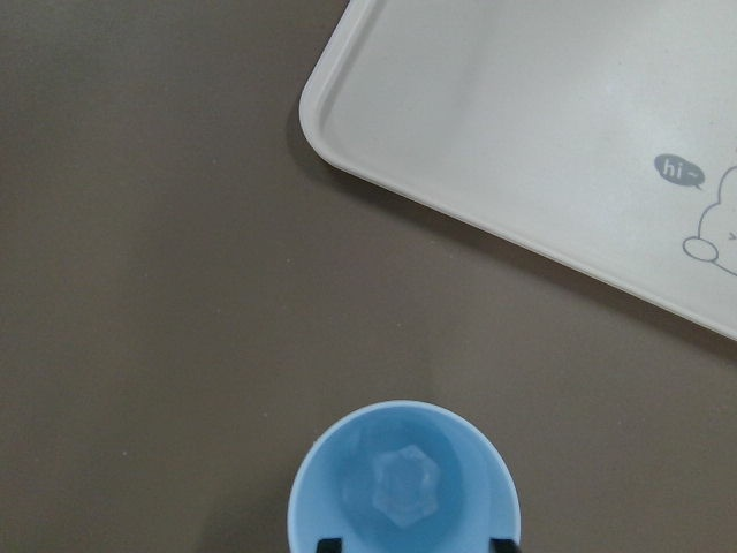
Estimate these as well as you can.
**Question:** depth of the point at 463,298
**Answer:** Approx. 0.277 m.

**Question:** depth of the point at 62,212
**Answer:** Approx. 0.283 m.

**Question:** depth of the point at 251,20
**Answer:** Approx. 0.308 m.

**Question:** depth of the point at 696,287
**Answer:** Approx. 0.279 m.

**Question:** depth of the point at 107,431
**Answer:** Approx. 0.261 m.

**Question:** depth of the point at 124,80
**Answer:** Approx. 0.299 m.

**Question:** How far is the point at 462,399 from where the picture was taken?
**Answer:** Approx. 0.267 m.

